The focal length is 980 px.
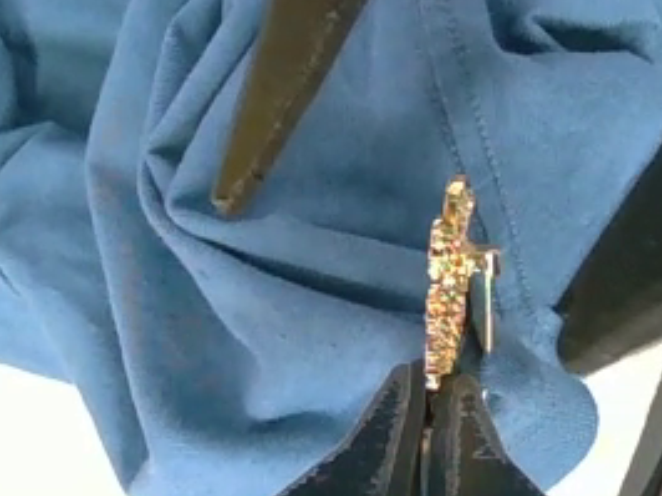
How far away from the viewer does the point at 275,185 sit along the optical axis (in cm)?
20.3

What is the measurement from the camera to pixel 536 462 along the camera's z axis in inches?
6.60

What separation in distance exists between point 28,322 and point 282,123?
0.650 feet

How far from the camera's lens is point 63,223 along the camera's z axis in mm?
268

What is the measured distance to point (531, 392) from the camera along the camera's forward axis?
15.9cm

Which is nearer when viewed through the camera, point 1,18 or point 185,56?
point 185,56

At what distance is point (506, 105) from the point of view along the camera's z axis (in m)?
0.200

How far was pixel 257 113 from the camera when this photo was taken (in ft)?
0.388

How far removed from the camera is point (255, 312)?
7.65 inches

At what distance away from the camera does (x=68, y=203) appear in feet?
0.904

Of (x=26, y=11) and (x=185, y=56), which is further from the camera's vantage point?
(x=26, y=11)

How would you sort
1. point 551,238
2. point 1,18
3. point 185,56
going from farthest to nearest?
1. point 1,18
2. point 185,56
3. point 551,238

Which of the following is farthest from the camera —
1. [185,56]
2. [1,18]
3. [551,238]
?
[1,18]

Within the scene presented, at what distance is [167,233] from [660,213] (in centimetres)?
10.8

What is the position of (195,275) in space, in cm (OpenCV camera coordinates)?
(-2.7, 0.6, 20.4)

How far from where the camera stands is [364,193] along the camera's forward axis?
8.01 inches

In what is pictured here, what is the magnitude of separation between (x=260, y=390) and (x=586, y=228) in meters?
0.076

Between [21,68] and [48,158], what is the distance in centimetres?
4.2

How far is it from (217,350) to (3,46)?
13.2cm

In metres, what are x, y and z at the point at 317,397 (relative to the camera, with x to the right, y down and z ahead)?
(-0.002, 0.030, 0.196)

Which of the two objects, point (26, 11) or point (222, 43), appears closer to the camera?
point (222, 43)

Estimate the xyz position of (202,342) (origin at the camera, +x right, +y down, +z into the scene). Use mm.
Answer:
(-27, 20, 213)

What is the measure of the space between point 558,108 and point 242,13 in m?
0.071
